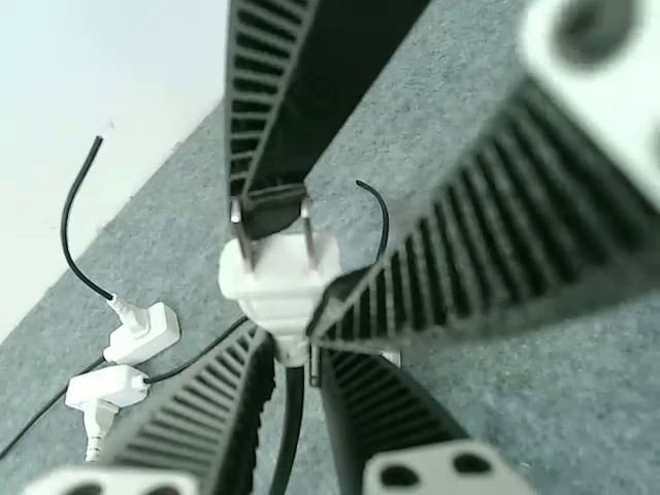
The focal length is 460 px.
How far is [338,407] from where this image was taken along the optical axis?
92 millimetres

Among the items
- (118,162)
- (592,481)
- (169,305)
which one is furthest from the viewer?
(118,162)

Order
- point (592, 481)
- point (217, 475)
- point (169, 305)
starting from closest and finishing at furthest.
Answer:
point (217, 475) < point (592, 481) < point (169, 305)

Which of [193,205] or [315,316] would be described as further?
[193,205]

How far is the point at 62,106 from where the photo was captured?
16.91 inches

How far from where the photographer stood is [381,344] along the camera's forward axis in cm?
7.4

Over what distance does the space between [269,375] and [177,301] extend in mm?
283

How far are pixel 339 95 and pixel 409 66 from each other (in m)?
0.376

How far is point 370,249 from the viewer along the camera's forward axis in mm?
322

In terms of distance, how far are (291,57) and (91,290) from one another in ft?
1.413

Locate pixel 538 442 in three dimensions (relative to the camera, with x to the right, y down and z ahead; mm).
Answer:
(98, 90, 217)

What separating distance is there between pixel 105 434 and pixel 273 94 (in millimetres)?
321

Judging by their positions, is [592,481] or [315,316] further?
[592,481]

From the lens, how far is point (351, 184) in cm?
36.8

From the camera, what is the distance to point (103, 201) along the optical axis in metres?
0.482

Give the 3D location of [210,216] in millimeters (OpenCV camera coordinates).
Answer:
(-106, -30, 422)

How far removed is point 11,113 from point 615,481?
49.7cm

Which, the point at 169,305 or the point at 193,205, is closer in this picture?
the point at 169,305

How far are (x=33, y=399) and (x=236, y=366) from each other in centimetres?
37.4

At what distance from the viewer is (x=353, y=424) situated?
0.086m

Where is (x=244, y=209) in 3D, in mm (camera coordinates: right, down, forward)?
(-17, -8, 93)

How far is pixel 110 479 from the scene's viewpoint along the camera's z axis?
6.9 cm

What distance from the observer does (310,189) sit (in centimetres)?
38.4
